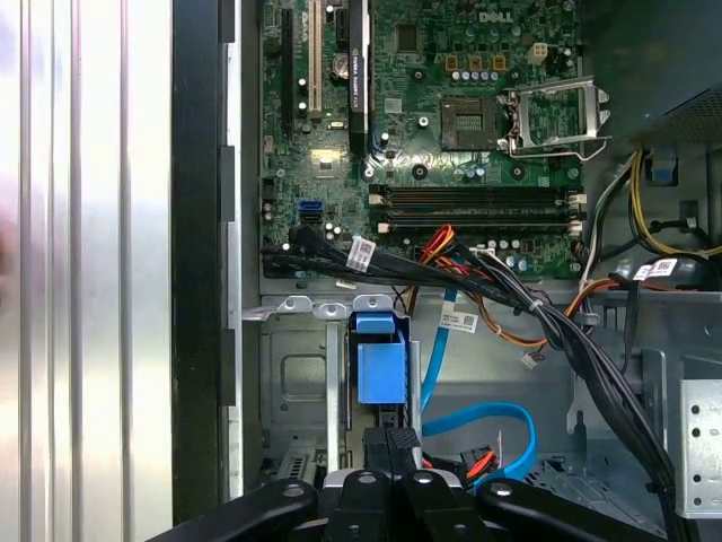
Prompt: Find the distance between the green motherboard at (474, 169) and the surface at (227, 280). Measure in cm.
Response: About 22.5cm apart.

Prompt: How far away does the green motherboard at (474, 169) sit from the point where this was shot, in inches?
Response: Maybe 13.3in.

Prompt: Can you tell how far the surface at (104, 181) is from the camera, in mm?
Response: It's roughly 354mm from the lens.

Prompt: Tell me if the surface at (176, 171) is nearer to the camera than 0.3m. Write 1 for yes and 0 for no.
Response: 1

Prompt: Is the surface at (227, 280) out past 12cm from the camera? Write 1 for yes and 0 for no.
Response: 1

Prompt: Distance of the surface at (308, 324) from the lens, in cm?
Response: That's 34.8cm.

